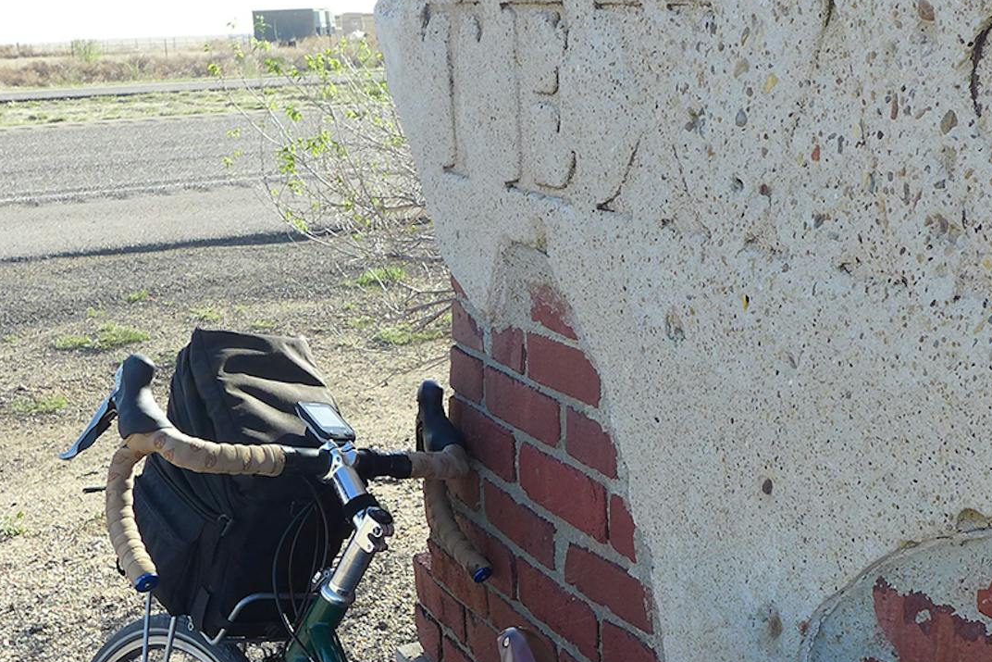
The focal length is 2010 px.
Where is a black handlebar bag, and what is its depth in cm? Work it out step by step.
Position in the image: (238, 509)
Endpoints: (233, 635), (246, 333)
Size in pixels = √((246 − 233)² + (635 − 333)²) = 302 px
Real size ≈ 35.4 cm
Distance from the camera = focal length × real size ÷ size in pixels = 2010 × 35.4 ÷ 302 = 235.6 cm
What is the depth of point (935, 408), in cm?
170.9
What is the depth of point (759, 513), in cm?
192.3
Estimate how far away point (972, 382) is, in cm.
167.4
